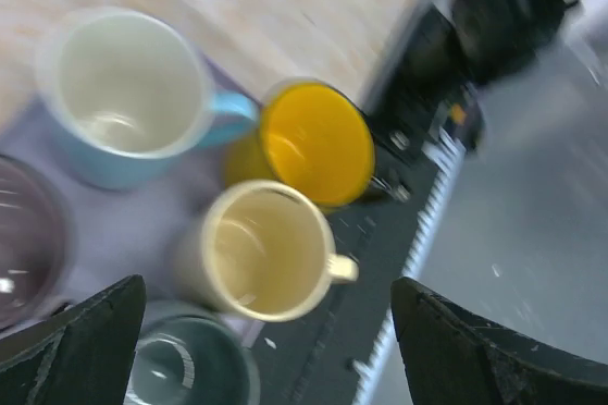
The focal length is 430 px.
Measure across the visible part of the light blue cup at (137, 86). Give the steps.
Real size ≈ 8.5 cm
Opposite edges: (100, 8), (172, 160)
Size in the image = √((172 - 100)² + (160 - 8)²) = 168 px
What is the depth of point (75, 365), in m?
0.098
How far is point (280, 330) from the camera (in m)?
0.339
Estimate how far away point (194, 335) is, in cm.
25.9
